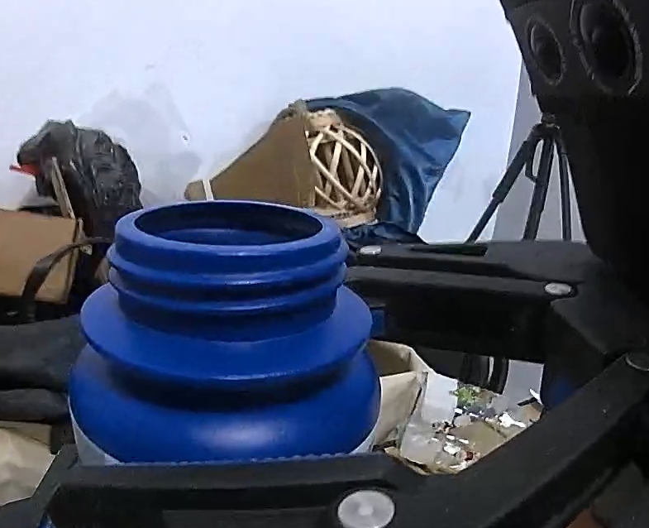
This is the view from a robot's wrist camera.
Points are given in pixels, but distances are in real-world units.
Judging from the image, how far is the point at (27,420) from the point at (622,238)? 30.5 cm
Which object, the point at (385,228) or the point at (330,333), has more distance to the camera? the point at (385,228)
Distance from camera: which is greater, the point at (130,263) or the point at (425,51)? the point at (425,51)
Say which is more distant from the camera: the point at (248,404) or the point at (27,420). the point at (27,420)
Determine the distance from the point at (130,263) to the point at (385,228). 77.1 cm
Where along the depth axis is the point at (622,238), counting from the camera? 10.5 cm
